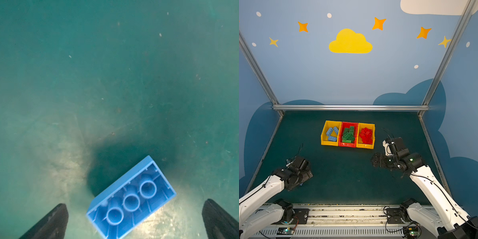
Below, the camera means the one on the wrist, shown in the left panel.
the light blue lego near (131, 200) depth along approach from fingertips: 0.9 centimeters.
